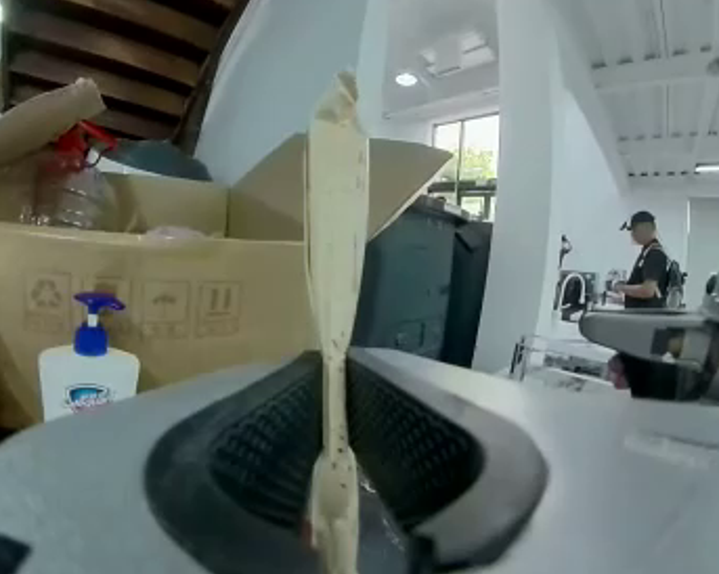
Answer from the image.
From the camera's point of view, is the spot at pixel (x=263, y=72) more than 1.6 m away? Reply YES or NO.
NO
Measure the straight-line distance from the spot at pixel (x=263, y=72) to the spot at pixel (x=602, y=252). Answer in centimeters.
594.1 cm
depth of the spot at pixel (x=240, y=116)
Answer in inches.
50.7 in
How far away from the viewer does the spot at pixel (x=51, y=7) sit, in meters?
0.739 m
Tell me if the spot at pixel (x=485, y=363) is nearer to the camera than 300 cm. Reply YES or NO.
YES
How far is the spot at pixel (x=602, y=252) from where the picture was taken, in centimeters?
485.6 cm
